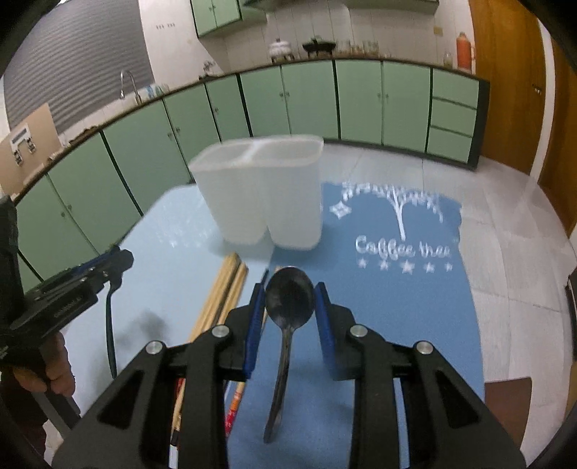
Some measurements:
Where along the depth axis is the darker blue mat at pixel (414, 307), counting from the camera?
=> 19.8 cm
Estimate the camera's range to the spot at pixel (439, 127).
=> 121.2 cm
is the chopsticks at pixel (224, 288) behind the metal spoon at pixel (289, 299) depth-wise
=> yes
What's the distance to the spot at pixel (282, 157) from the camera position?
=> 24.6 cm
